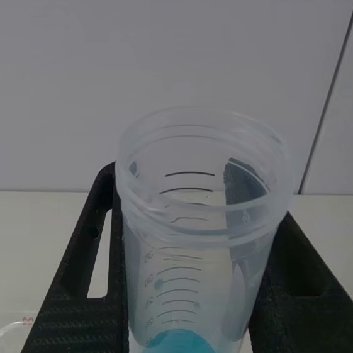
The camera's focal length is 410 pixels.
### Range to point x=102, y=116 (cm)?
34.0

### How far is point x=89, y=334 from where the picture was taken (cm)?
6.9

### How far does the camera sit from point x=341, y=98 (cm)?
34.3

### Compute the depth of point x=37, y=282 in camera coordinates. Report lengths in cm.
30.2

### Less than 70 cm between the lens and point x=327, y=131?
yes

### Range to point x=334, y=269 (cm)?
33.1

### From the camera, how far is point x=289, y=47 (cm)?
31.5

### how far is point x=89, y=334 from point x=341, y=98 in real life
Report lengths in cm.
32.5

